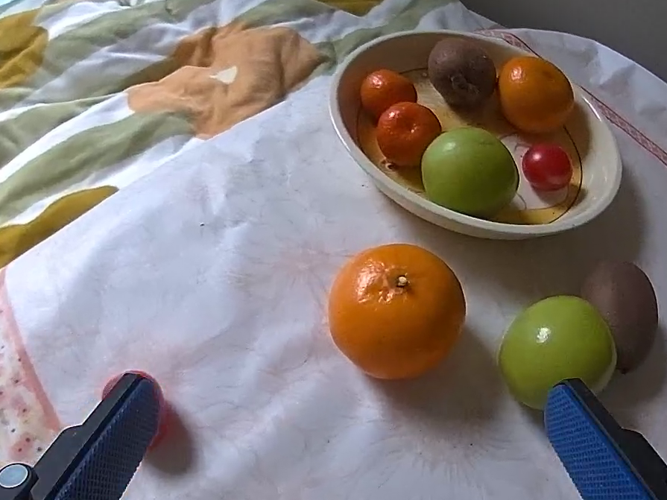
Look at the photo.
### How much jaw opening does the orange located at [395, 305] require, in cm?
My estimate is 5.8 cm.

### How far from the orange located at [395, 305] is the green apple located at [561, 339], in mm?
Just about 74 mm.

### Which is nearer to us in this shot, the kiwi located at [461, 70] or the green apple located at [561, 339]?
The green apple is closer to the camera.

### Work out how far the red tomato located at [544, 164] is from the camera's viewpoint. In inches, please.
It's roughly 10.4 in from the lens.

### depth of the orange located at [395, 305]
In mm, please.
About 182 mm from the camera.

